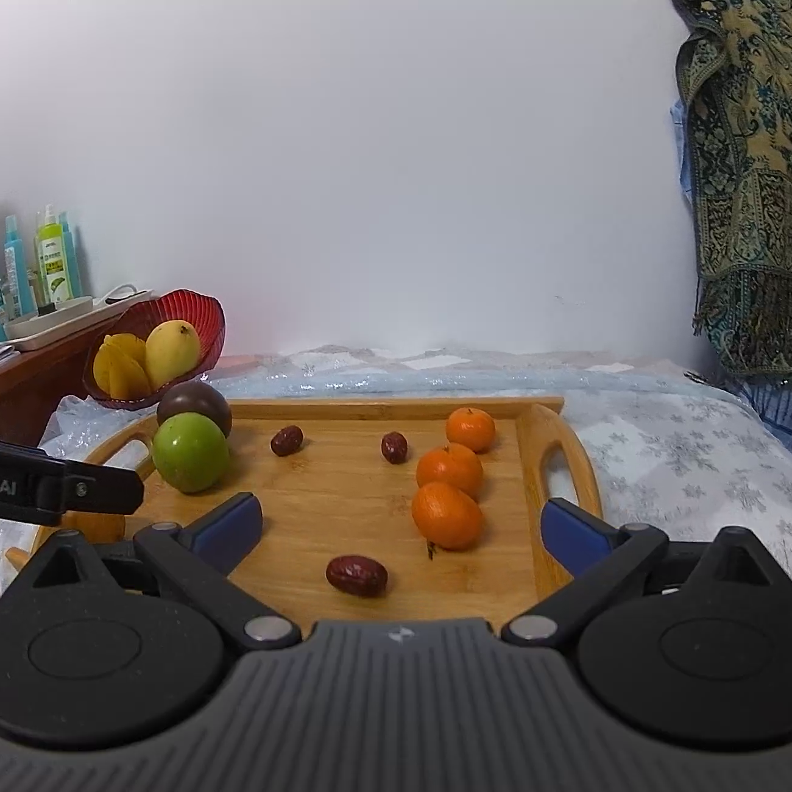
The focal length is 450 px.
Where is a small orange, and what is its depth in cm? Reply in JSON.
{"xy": [446, 515], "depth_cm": 23.6}
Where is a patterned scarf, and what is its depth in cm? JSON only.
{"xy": [768, 180], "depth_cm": 40.4}
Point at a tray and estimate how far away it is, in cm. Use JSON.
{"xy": [332, 499], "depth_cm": 30.4}
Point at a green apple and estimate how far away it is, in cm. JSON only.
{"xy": [189, 449], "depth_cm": 29.6}
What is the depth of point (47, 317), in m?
0.51
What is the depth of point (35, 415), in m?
0.47
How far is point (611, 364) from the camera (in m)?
0.58
